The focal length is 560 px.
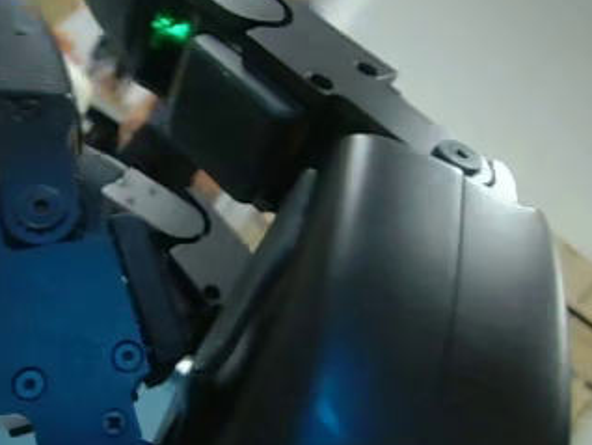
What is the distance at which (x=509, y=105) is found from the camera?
349.9 cm

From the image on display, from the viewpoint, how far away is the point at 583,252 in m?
3.650

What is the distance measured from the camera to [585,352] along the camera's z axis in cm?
359.6

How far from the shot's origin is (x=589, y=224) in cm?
362.0

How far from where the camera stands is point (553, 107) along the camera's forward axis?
3490mm

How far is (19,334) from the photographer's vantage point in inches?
2.74

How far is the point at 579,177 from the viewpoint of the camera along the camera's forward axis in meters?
3.572
